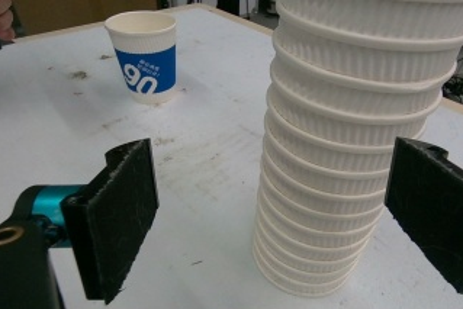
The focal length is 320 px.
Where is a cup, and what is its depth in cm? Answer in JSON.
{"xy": [147, 50], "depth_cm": 34.7}
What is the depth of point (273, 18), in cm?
279.8
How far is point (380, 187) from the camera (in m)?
0.153
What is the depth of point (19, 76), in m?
0.442
